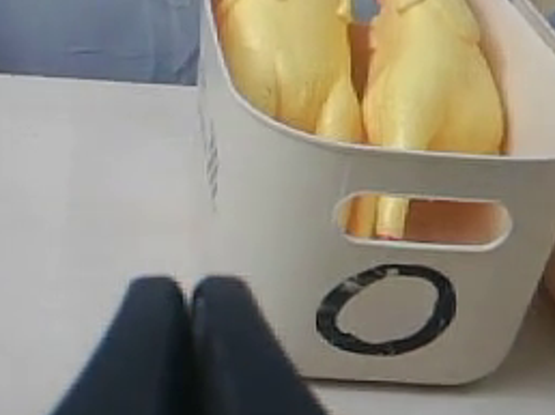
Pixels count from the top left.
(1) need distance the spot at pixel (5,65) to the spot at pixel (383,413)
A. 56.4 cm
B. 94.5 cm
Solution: A
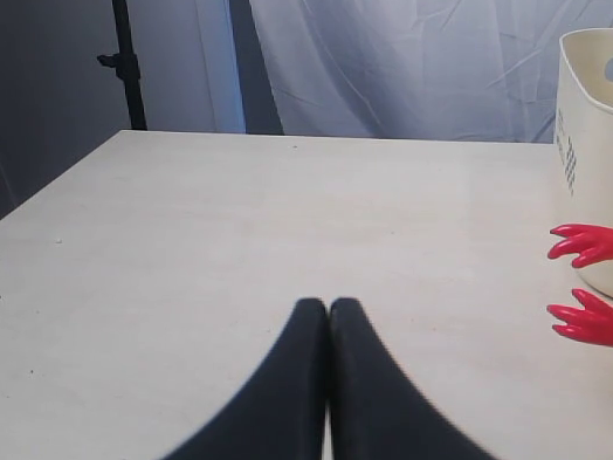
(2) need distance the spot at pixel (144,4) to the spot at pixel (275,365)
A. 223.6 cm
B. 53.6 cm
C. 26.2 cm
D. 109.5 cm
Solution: D
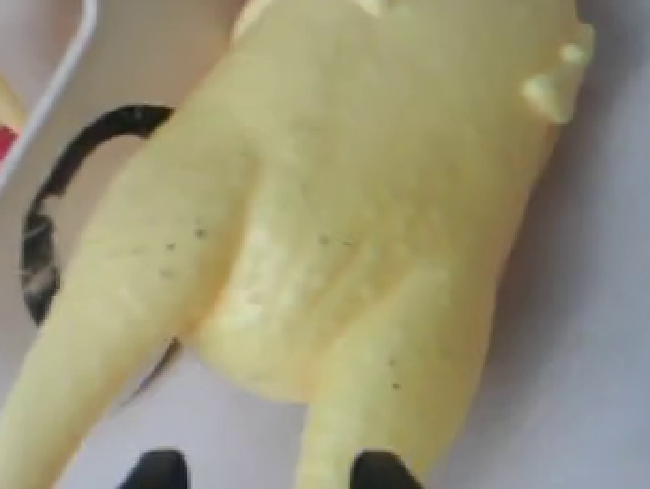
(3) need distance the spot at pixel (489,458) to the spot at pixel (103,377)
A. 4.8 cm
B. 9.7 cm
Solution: B
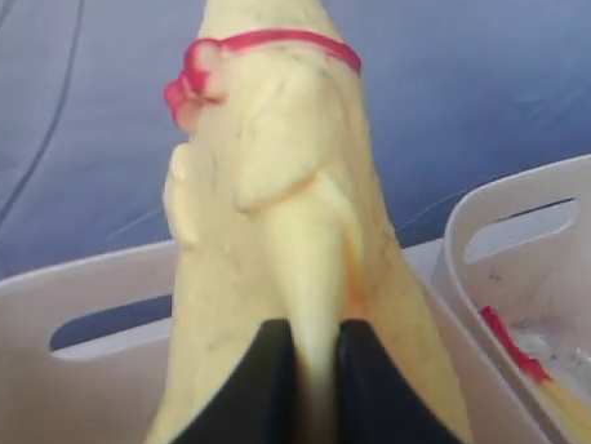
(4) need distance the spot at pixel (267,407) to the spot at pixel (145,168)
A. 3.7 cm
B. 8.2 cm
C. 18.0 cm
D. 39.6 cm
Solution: D
